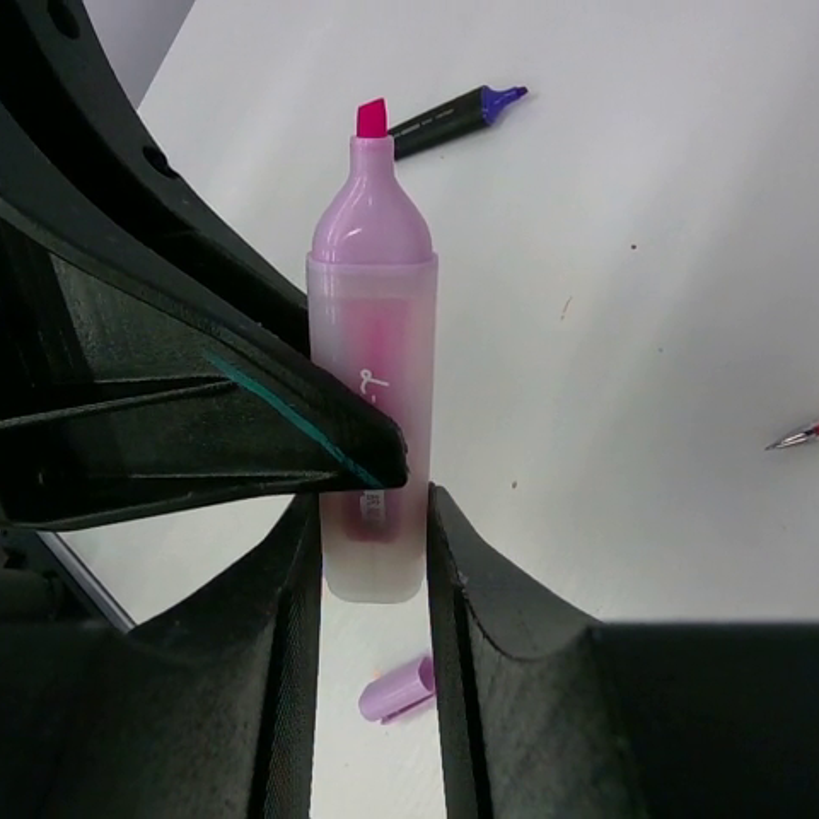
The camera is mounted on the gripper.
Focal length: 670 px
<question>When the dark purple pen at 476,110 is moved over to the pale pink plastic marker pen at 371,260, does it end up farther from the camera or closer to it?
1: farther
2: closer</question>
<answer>2</answer>
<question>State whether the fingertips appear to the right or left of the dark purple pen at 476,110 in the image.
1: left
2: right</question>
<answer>1</answer>
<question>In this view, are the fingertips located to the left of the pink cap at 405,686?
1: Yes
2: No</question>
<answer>1</answer>
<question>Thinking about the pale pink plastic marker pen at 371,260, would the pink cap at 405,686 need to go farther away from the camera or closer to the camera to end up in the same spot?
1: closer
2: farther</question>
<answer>1</answer>
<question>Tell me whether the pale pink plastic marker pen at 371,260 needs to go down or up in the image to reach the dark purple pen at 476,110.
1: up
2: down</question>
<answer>1</answer>
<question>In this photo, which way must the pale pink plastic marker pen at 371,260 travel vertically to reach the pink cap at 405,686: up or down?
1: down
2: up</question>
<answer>1</answer>
